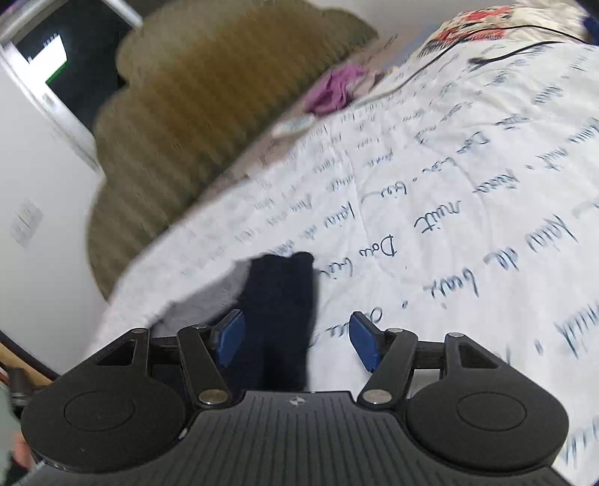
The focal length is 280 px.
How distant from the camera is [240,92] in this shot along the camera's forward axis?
1.015 metres

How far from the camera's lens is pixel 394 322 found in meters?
0.177

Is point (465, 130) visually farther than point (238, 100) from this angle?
No

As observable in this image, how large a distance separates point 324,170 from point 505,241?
27.3 cm

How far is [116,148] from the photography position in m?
0.804

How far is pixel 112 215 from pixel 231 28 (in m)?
0.938

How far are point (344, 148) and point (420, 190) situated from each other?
7.04 inches

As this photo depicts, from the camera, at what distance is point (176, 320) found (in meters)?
0.372

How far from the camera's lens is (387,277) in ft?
0.673

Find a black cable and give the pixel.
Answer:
(498,58)

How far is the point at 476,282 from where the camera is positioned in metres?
0.152

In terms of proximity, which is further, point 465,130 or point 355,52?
point 355,52

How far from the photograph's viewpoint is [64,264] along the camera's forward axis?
78.6cm

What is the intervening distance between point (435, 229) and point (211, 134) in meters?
1.008

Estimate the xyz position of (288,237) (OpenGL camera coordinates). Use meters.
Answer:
(-0.010, 0.016, -0.331)

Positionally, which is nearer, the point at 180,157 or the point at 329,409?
the point at 329,409

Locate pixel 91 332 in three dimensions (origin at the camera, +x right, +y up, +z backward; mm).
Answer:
(-824, -329, -863)

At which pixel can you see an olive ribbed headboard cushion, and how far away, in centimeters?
[195,112], 93.5 centimeters

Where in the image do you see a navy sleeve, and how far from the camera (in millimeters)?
(281, 299), 259 millimeters

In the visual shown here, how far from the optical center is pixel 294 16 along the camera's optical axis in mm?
1056
